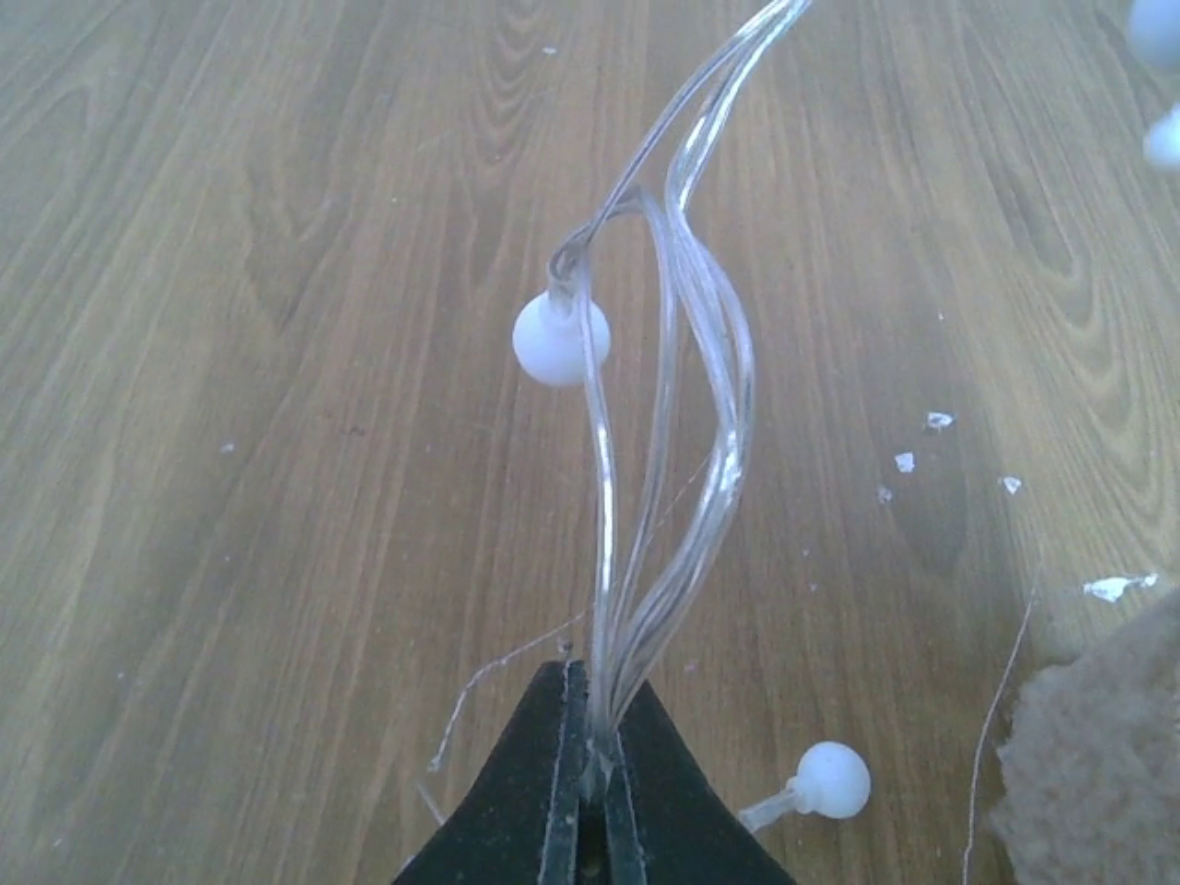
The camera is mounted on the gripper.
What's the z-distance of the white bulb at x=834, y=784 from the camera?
16.5 cm
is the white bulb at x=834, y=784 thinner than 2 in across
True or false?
True
